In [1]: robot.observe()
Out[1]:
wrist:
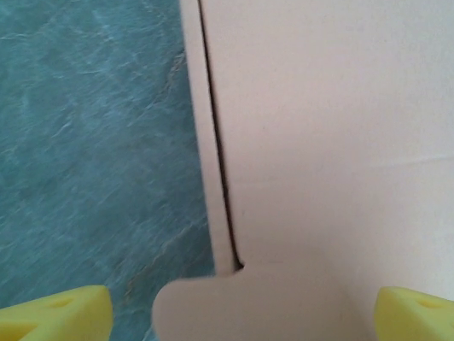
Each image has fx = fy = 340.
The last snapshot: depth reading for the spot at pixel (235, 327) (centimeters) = 9.9
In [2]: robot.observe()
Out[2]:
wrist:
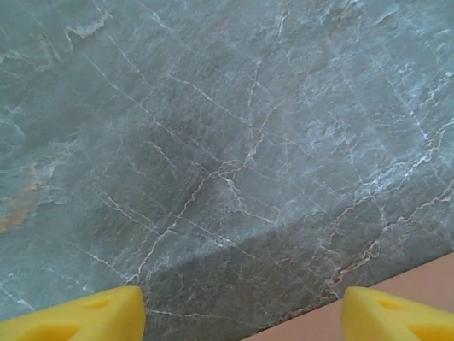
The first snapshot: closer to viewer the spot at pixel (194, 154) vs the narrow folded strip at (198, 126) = narrow folded strip at (198, 126)
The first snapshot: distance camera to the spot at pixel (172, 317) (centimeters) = 10.3
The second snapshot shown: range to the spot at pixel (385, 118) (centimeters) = 13.0
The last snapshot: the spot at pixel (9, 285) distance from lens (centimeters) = 11.4
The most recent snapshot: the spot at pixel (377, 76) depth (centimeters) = 12.8
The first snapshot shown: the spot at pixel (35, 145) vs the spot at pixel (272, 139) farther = spot at pixel (35, 145)
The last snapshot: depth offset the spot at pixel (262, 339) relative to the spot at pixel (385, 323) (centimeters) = 5.5
